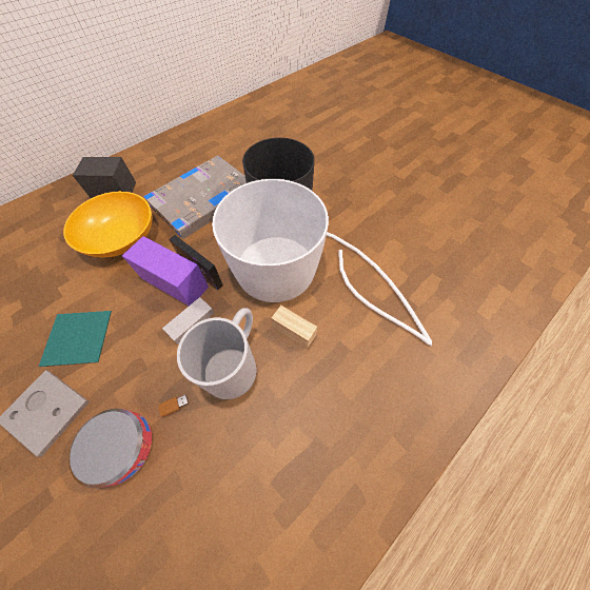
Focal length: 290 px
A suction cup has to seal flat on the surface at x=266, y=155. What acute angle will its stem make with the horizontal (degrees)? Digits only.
0
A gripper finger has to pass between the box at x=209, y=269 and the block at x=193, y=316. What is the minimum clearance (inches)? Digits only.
1.2
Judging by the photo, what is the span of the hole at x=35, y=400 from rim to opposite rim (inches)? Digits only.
1.0
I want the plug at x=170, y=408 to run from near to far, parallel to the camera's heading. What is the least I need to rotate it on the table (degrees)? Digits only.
65
